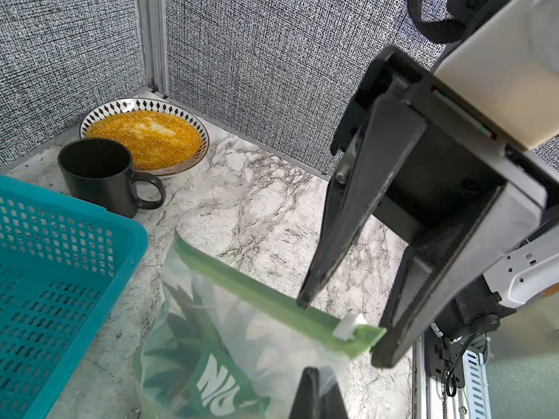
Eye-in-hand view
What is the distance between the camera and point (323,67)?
Roughly 59.2 cm from the viewpoint.
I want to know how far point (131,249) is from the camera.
It's 35.7 cm away.
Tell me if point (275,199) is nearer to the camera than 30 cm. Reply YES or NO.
NO
